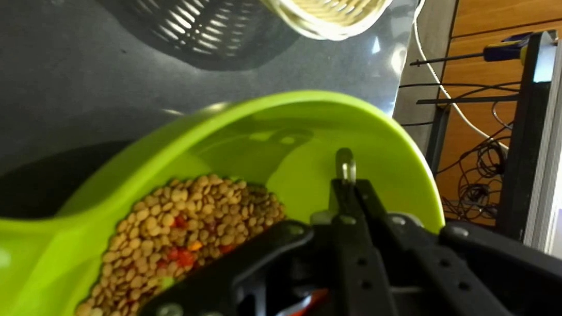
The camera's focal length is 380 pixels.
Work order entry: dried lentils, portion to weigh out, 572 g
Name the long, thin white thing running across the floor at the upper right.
A cable
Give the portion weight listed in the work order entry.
572 g
Guess how far the spot at pixel column 198, row 83 is from the lens.
191 mm
Can you tell how far the spot at pixel column 309, row 59 is from the camera?
240 mm
What is the depth value of the spot at pixel column 31, row 134?
147 mm
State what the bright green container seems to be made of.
It seems to be made of smooth plastic.
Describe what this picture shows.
A black robotic gripper reaches over a lime green bowl holding small brown lentil-like pieces with some red bits, on a shiny gray surface with a pale basket and some cables nearby.
Which is at a greater distance from the camera, the spot at pixel column 399, row 30 or the green bowl at column 202, row 131?
the spot at pixel column 399, row 30
